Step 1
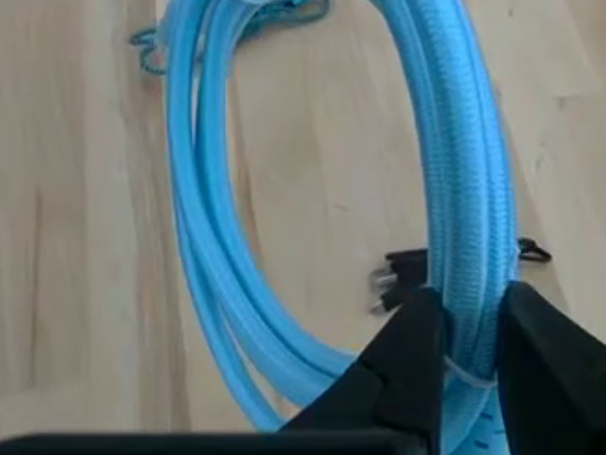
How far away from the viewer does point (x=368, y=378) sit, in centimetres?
about 7.0cm

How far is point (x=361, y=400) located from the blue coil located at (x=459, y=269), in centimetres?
about 4.1cm

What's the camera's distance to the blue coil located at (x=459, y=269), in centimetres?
about 9.9cm

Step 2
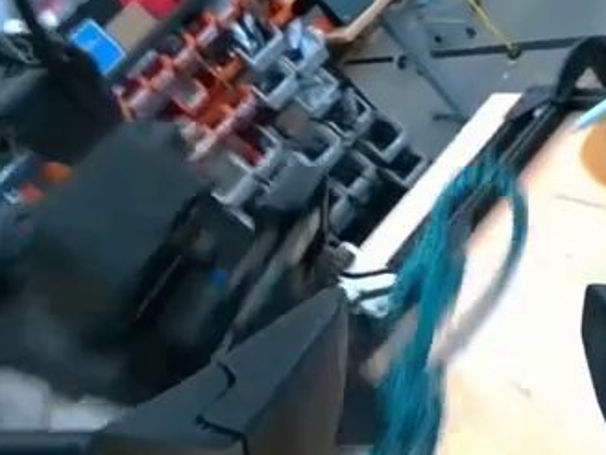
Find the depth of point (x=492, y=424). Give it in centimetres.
about 46.4cm

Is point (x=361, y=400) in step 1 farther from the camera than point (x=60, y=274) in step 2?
no

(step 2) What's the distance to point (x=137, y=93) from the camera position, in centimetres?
about 215.9cm

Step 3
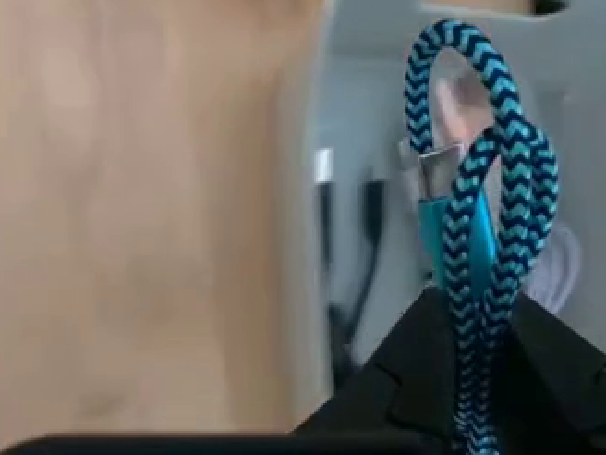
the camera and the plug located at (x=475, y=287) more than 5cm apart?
yes

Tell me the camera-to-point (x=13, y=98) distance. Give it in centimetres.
about 20.7cm

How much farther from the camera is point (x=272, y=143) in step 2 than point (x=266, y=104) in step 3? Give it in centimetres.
206.1cm

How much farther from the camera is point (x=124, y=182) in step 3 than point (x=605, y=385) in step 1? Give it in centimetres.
15.2cm

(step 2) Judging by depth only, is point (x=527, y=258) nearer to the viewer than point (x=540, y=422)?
no

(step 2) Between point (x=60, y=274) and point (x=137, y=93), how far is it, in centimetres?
about 207.8cm

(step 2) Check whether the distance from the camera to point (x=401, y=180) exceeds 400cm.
no

